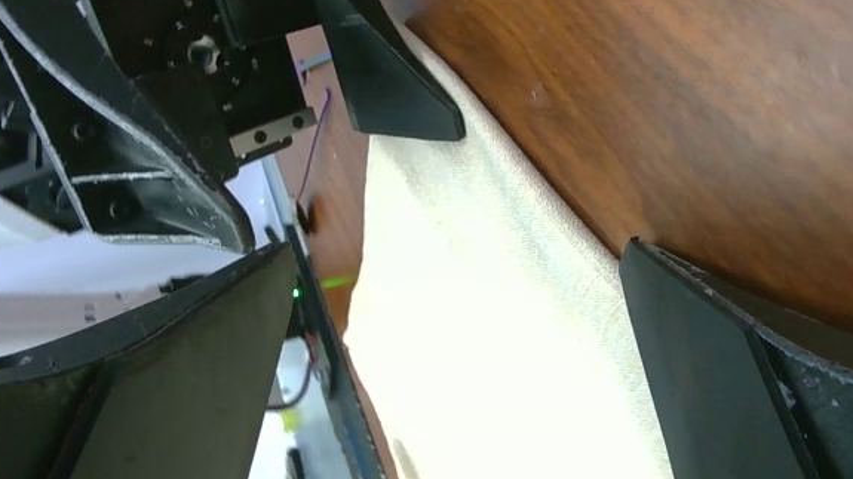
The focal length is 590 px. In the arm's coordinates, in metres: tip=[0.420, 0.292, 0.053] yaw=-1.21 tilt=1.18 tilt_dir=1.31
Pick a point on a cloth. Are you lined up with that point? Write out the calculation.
Cloth: at (490, 335)
Going straight down, the gripper lands at: (584, 224)
Gap right in the image ≈ -0.051 m
Gap up in the image ≈ -0.065 m
Image right, in the arm's axes = (cos(yaw), sin(yaw)) = (cos(-1.21), sin(-1.21)) = (0.353, -0.936)
Image up, in the arm's axes = (-sin(yaw), cos(yaw)) = (0.936, 0.353)
Move = gap right · image right + gap up · image up = -0.051 · (0.353, -0.936) + (-0.065) · (0.936, 0.353) = (-0.079, 0.025) m
Goal = tip + move = (0.420, 0.292) + (-0.079, 0.025) = (0.341, 0.317) m
Distance to move = √((-0.079)² + 0.025²) = 0.083 m
Lined up (within 0.02 m)? 0.083 ≥ 0.02, so no
